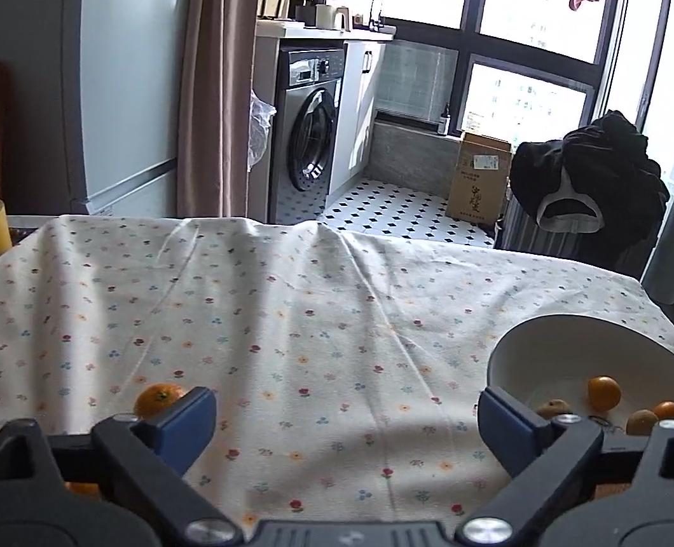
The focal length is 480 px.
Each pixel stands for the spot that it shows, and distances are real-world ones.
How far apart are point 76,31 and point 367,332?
0.787 m

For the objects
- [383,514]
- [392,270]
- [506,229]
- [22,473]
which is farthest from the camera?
[506,229]

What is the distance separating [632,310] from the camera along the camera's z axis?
446 millimetres

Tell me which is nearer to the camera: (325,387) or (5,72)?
(325,387)

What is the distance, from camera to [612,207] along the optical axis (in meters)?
1.047

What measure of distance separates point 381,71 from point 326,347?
8.783 feet

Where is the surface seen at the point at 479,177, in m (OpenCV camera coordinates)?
(0.745, -0.505, 2.372)

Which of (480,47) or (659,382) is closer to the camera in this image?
(659,382)

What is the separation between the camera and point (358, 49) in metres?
2.113

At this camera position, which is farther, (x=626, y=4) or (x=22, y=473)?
(x=626, y=4)

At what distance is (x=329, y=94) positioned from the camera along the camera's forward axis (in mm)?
1904

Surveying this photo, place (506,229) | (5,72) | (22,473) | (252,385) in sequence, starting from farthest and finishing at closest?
(506,229), (5,72), (252,385), (22,473)

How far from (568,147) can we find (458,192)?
4.349 ft

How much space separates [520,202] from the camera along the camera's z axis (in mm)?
1184

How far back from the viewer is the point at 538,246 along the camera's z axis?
3.995 feet

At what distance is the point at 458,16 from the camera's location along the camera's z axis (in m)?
2.408

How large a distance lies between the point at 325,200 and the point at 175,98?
1258 millimetres

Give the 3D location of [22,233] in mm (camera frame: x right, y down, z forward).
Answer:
(-340, -45, 429)

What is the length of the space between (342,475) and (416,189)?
2.663m

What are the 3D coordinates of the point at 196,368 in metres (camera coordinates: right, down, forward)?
(-0.094, 0.063, 0.304)

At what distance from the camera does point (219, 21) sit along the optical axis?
1011mm

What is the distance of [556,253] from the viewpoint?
3.928ft

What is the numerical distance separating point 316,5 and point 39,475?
80.10 inches
